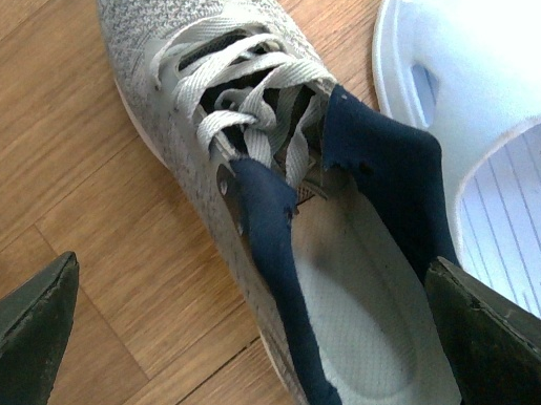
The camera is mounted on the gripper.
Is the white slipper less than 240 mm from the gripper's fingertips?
Yes
